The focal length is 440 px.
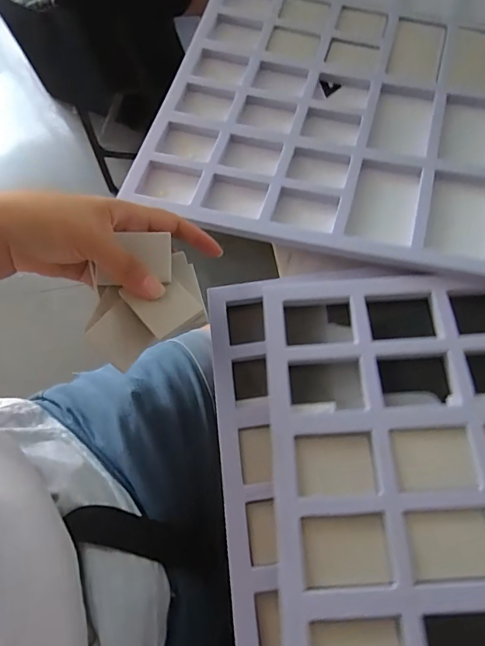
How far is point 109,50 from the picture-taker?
4.149ft

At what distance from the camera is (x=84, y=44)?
124.9 centimetres

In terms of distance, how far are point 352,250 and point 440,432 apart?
0.499 ft

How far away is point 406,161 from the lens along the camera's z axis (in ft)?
1.26

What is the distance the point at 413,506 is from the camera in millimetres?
283

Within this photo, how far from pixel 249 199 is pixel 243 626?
1.043 ft

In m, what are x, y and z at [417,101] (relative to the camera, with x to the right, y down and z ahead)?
(0.177, -0.225, 0.419)

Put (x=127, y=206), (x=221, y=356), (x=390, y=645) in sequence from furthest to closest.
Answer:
1. (x=221, y=356)
2. (x=127, y=206)
3. (x=390, y=645)

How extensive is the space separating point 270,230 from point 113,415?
0.691 ft

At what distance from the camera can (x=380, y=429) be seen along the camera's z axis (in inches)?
11.88

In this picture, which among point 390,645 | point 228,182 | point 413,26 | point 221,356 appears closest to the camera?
point 390,645

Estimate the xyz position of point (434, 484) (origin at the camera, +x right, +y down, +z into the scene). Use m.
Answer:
(0.124, 0.104, 0.286)

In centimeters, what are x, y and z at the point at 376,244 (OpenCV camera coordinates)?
(11.0, -6.5, 35.1)

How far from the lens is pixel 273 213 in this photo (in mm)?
378

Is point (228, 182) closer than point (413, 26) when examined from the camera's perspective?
Yes

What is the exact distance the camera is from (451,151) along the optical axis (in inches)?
15.21

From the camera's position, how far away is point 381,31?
0.45m

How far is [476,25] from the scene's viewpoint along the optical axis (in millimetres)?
449

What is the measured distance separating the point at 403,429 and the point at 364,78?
1.154ft

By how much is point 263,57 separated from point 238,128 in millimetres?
102

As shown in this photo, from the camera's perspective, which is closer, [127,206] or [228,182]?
[127,206]

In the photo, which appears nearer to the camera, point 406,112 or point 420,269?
point 420,269

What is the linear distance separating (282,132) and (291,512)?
33.2 centimetres
